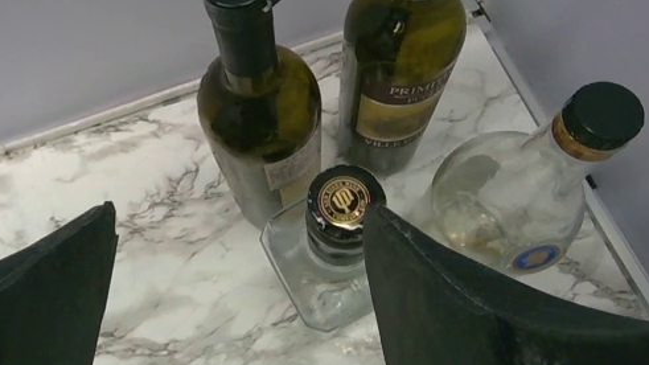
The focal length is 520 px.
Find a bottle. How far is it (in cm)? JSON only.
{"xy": [258, 93], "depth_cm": 27.2}
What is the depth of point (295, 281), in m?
0.255
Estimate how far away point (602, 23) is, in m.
0.416
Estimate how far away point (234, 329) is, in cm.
43.7
